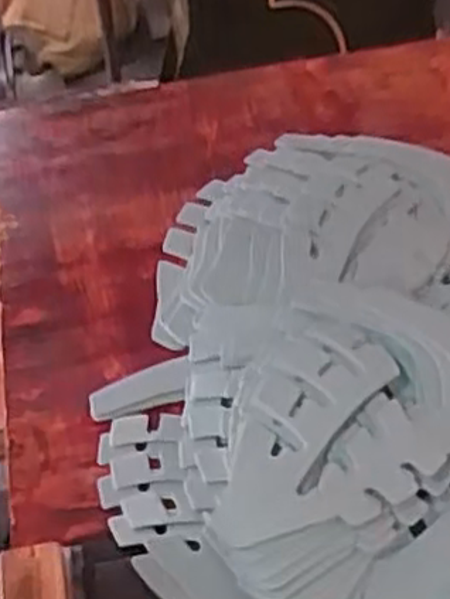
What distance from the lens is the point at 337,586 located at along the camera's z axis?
1.490 feet

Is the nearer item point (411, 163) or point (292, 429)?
point (292, 429)

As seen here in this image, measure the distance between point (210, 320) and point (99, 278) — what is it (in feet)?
0.323

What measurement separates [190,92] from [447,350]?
338 mm

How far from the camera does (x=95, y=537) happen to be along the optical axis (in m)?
0.502

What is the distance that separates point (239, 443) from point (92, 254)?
21.1 centimetres

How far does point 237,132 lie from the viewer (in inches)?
29.49

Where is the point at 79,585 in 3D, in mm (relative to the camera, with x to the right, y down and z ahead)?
(-76, 150, 485)

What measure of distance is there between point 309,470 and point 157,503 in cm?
9.0

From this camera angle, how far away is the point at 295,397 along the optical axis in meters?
0.521

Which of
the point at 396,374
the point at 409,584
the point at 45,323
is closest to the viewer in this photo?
the point at 409,584

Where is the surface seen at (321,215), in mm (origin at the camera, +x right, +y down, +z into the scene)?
(63, -53, 629)

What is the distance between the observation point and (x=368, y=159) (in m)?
0.685

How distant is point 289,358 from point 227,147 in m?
0.240

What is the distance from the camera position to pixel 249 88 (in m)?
0.794

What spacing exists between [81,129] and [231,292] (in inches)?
9.36

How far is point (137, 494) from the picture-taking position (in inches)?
20.63

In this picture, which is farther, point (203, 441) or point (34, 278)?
point (34, 278)

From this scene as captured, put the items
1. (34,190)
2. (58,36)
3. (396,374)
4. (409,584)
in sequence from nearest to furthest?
(409,584)
(396,374)
(34,190)
(58,36)

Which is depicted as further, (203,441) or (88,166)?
(88,166)

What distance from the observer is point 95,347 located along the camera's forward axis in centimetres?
60.6

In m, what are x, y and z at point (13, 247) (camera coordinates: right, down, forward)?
(-0.151, -0.037, 0.685)

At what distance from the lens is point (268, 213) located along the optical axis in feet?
2.190
